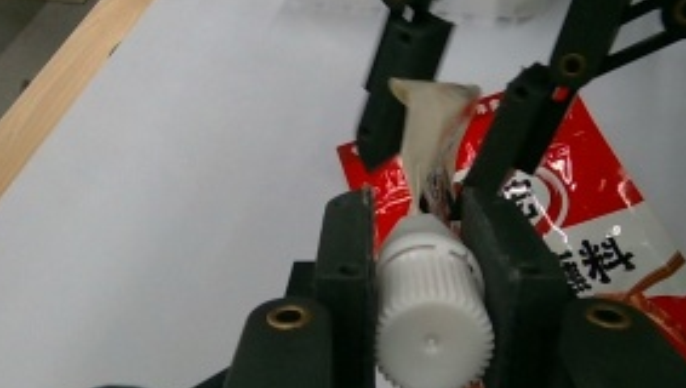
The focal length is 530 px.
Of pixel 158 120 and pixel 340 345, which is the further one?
pixel 158 120

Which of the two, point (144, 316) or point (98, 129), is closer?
point (144, 316)

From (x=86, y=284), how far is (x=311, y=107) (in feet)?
0.627

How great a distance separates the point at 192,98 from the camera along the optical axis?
0.413m

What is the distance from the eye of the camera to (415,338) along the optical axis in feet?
0.263

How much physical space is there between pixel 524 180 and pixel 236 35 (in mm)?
266

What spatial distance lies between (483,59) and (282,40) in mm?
160

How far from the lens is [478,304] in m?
0.081

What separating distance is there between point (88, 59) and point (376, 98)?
44.0 cm

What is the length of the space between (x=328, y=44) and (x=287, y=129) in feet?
0.277

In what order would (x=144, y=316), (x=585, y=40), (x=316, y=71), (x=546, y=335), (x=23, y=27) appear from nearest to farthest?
(x=546, y=335), (x=585, y=40), (x=144, y=316), (x=316, y=71), (x=23, y=27)

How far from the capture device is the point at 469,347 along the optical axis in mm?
80

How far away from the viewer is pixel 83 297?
34.0 centimetres

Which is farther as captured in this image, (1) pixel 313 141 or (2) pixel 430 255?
(1) pixel 313 141

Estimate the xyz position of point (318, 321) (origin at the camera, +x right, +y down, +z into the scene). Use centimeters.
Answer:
(-0.3, 1.7, 7.1)

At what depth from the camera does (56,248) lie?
0.364 meters

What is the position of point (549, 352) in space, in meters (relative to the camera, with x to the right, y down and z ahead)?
(0.030, 0.023, 0.074)

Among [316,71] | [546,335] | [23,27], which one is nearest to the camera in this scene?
[546,335]

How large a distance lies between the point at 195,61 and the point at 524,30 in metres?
0.259

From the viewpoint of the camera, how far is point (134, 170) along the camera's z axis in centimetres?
38.6

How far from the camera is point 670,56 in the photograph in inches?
13.45

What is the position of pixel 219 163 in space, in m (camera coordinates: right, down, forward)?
(-0.086, -0.021, 0.373)

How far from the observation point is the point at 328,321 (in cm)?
7.1
